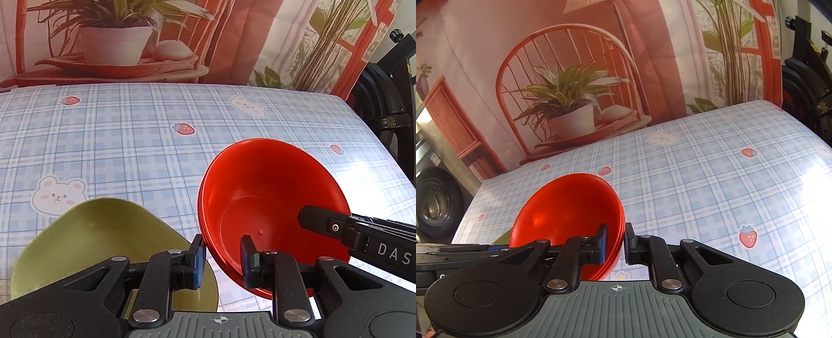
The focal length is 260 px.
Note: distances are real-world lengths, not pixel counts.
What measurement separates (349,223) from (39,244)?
23.0 centimetres

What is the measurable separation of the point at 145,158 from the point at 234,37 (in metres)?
0.374

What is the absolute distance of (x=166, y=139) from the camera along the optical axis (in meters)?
0.341

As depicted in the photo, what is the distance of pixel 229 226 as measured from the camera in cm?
18.2

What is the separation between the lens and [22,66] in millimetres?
388

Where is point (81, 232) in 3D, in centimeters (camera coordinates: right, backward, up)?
(-11.4, -20.6, -5.6)

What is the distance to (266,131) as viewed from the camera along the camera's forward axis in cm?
40.2

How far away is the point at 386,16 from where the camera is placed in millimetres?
510

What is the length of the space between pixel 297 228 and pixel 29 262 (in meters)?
0.221

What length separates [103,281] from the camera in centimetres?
7.4

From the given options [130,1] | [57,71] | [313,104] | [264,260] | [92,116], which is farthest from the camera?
[313,104]

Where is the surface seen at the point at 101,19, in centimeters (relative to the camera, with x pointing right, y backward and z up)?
(-19.7, -38.3, 27.5)

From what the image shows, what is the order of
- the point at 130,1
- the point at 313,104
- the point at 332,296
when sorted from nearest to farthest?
the point at 332,296 → the point at 130,1 → the point at 313,104

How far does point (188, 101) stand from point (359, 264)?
35.5 cm

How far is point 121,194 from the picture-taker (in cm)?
27.1

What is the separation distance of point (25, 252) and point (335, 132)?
0.523 metres

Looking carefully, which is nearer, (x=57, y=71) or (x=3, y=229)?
(x=3, y=229)

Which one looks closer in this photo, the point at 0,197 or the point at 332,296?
the point at 332,296

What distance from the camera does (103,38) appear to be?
1.368 ft

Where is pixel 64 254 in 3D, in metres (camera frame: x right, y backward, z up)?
(-0.128, -0.191, -0.073)

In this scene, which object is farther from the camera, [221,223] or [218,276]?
[218,276]

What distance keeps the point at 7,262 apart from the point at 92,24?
1.342 ft

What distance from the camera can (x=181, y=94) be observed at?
419mm
